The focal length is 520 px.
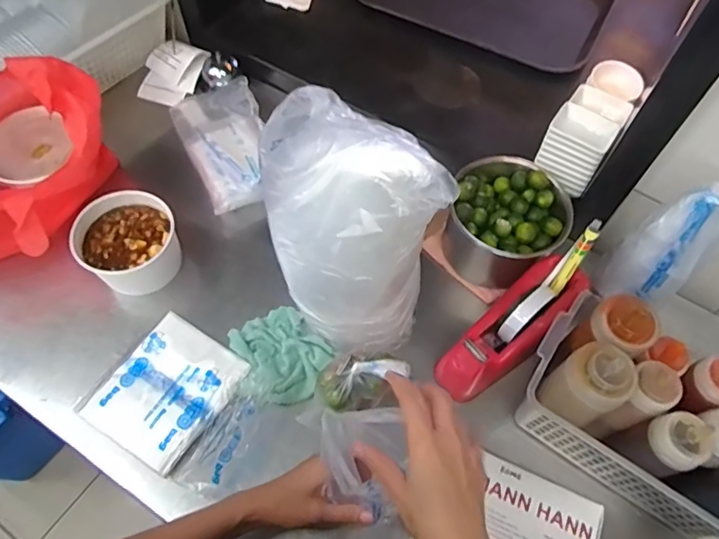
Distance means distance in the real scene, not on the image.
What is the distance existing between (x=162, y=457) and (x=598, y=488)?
1.646 feet

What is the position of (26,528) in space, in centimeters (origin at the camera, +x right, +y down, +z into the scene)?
(-85.5, 66.5, 134.3)

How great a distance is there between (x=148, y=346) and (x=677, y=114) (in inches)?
26.15

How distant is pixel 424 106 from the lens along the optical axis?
2.622ft

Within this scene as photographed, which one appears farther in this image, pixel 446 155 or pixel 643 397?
pixel 446 155

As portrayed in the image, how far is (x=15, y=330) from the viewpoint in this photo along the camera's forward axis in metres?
0.68

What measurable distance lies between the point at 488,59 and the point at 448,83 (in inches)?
3.27

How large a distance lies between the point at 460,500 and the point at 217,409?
34.0 cm

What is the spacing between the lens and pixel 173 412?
2.001ft

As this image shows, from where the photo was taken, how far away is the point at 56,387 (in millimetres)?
631

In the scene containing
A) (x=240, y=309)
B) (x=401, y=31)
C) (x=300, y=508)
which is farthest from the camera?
(x=401, y=31)

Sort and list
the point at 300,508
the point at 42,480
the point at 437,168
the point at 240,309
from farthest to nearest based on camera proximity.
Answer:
the point at 42,480 → the point at 240,309 → the point at 300,508 → the point at 437,168

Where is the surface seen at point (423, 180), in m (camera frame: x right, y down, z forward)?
(0.051, -0.071, 0.413)

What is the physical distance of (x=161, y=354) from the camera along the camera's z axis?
25.57 inches

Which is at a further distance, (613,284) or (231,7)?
(231,7)

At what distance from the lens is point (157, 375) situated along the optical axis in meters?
0.64

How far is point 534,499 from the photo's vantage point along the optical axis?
1.810ft

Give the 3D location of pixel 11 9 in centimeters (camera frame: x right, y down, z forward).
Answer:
(-53.7, -40.2, 80.5)

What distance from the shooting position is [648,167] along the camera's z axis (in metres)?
0.61

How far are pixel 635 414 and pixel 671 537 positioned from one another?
151 millimetres

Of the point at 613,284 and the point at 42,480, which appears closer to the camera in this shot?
the point at 613,284

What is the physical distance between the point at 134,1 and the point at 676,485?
95.6cm

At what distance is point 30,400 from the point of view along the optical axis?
24.41 inches
